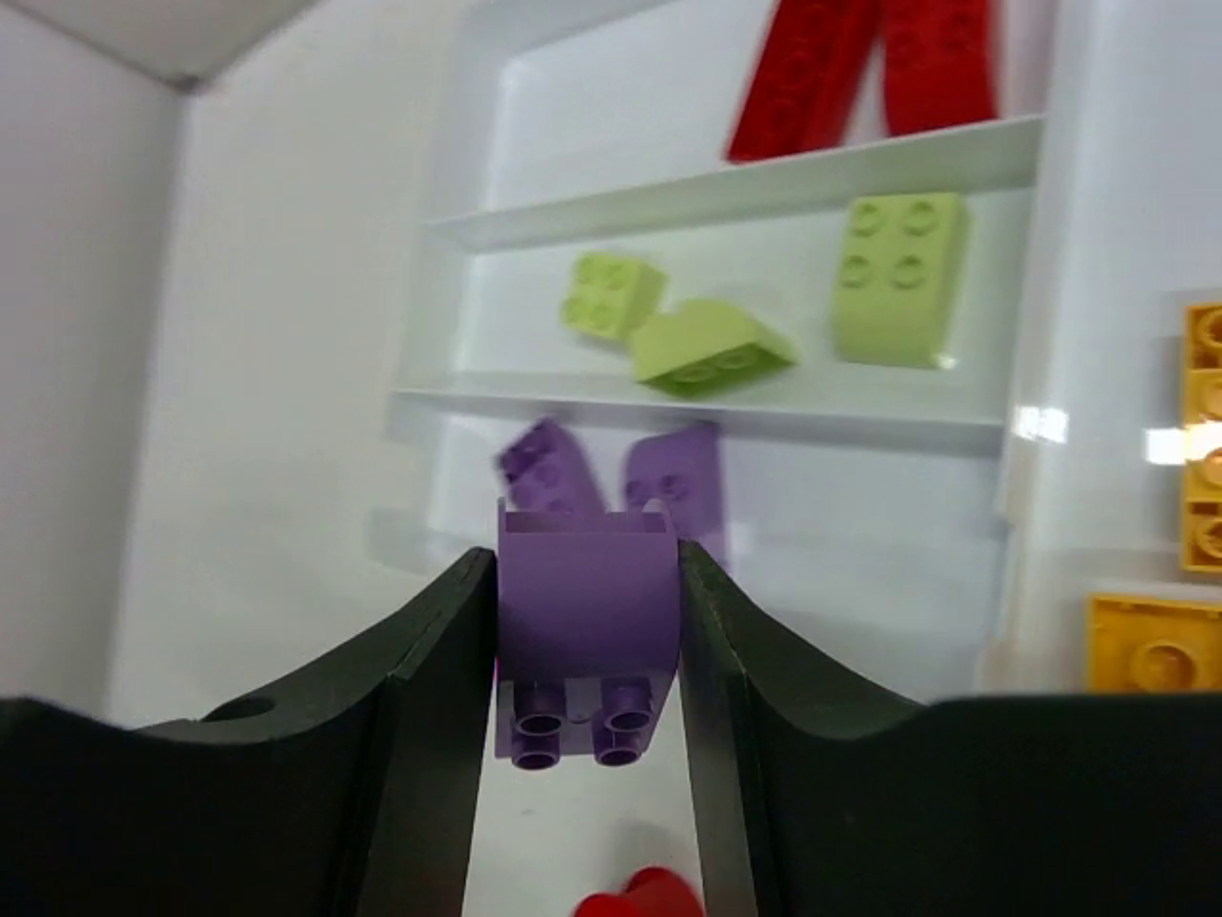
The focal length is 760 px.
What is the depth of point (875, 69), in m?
0.248
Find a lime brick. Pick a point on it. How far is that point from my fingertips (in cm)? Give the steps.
Where the fingertips would meet: at (588, 561), depth ≈ 14.9 cm
Lime brick: at (898, 281), depth ≈ 21.6 cm
Forward = object depth - fingertip depth = 21.6 - 14.9 = 6.7 cm
Right of the fingertips ≈ 8.7 cm
Down from the fingertips ≈ -7.1 cm
Total distance = sqrt(forward^2 + right^2 + down^2) = sqrt(6.7^2 + 8.7^2 + (-7.1)^2) = 13.1 cm
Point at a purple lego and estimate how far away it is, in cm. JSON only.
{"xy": [587, 619], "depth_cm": 12.8}
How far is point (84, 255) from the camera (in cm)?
64.0
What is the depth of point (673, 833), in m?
0.268
